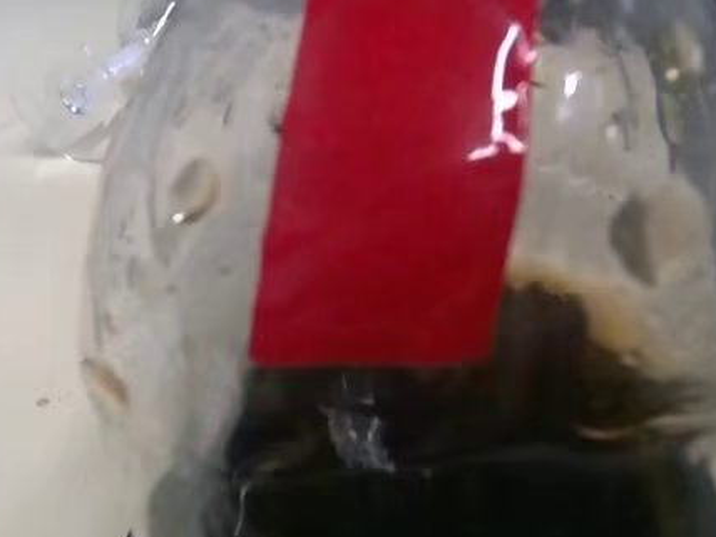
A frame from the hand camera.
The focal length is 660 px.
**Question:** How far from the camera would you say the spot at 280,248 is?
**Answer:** 10.5 cm or so.

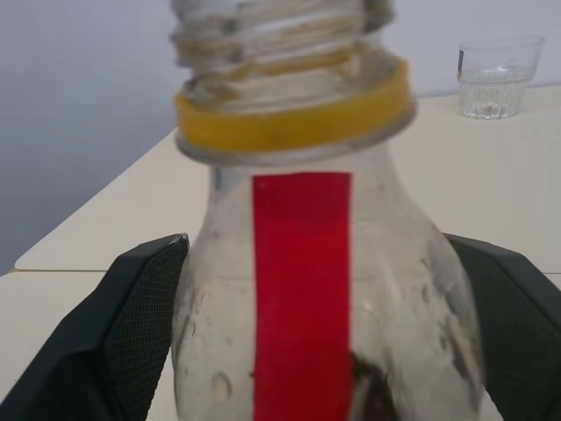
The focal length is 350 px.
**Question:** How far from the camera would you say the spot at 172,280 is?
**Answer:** 8.3 cm or so.

